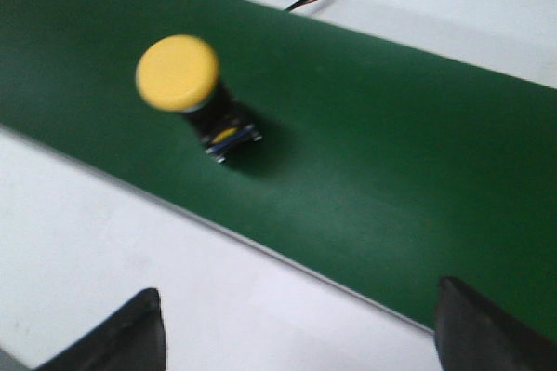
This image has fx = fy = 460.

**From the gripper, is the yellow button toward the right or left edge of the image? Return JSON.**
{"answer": "left"}

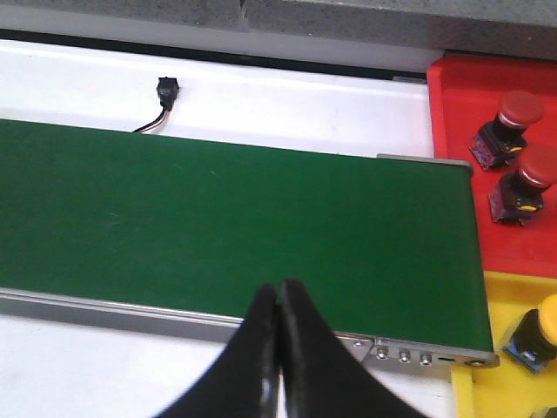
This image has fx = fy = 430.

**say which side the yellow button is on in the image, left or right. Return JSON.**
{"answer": "right"}

